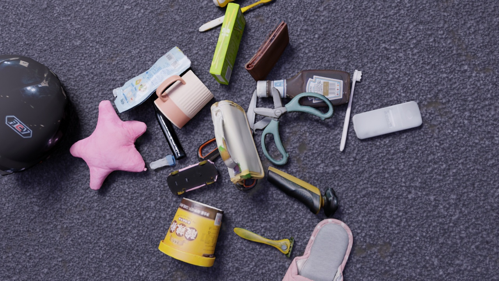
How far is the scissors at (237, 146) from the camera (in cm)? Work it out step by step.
Edge pixels: (226, 100), (250, 188)
Real size across the line of sight ~ 20.5 cm
Size in pixels = sqrt((250 - 226)**2 + (188 - 100)**2) = 91 px
Focal length ~ 360 px
Depth = focal length * real size / size in pixels = 360 * 20.5 / 91 = 81.1 cm
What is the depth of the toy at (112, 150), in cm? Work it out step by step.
Edge pixels: (100, 102), (100, 187)
Real size across the line of sight ~ 19.4 cm
Size in pixels = 187 - 102 = 85 px
Depth = focal length * real size / size in pixels = 360 * 19.4 / 85 = 82.2 cm
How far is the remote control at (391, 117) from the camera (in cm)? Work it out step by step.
Edge pixels: (353, 127), (420, 112)
Real size across the line of sight ~ 14.4 cm
Size in pixels = sqrt((420 - 353)**2 + (127 - 112)**2) = 69 px
Depth = focal length * real size / size in pixels = 360 * 14.4 / 69 = 75.1 cm
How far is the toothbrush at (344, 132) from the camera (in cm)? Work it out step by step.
Edge pixels: (358, 70), (340, 151)
Real size across the line of sight ~ 17.7 cm
Size in pixels = sqrt((358 - 340)**2 + (151 - 70)**2) = 83 px
Depth = focal length * real size / size in pixels = 360 * 17.7 / 83 = 76.8 cm
